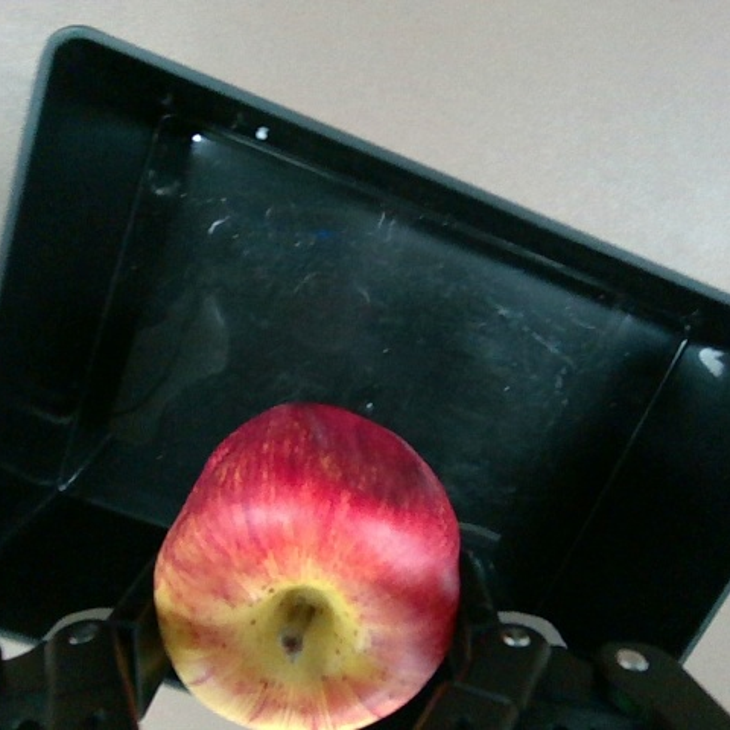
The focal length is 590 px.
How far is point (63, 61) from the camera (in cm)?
19.2
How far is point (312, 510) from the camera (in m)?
0.11
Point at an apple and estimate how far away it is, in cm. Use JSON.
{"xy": [307, 563], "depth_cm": 11.3}
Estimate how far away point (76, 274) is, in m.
0.26
